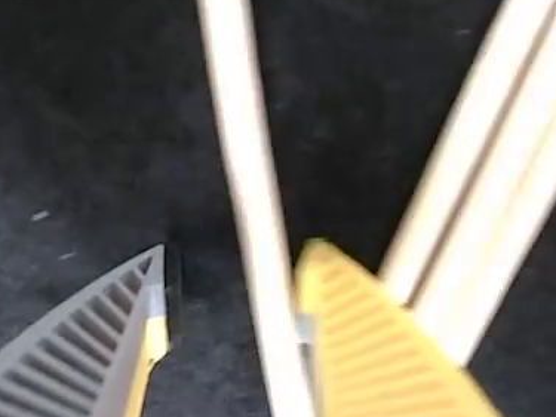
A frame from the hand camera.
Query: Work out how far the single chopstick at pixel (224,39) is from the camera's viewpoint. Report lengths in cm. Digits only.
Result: 9.6
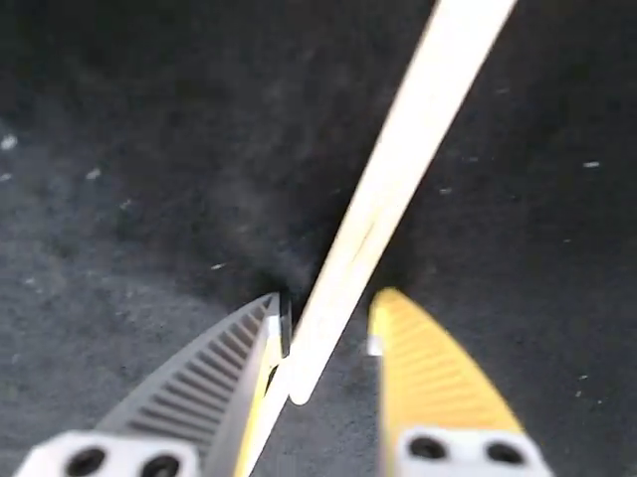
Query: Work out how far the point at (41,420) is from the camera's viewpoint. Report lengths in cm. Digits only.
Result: 14.5
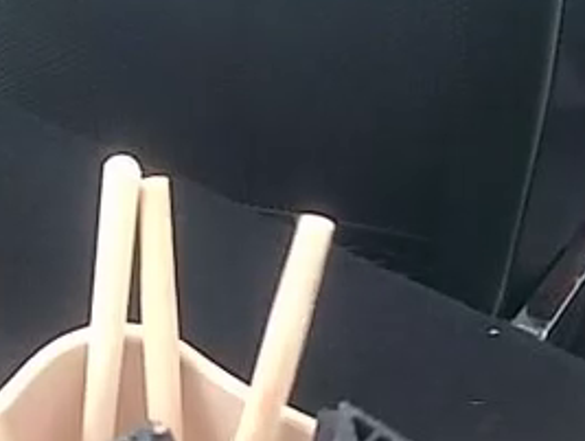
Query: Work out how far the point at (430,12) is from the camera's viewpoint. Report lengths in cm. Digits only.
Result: 36.9
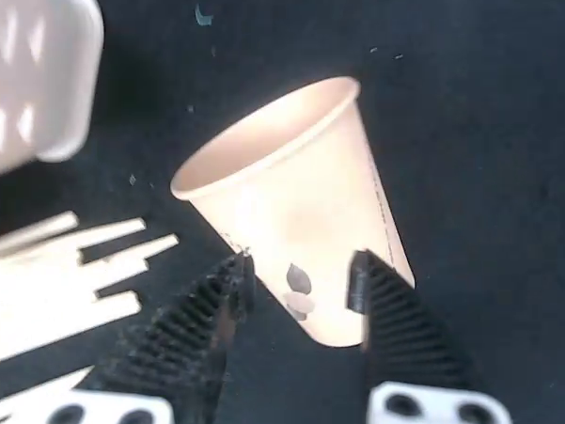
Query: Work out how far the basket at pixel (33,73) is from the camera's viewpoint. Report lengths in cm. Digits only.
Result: 14.5
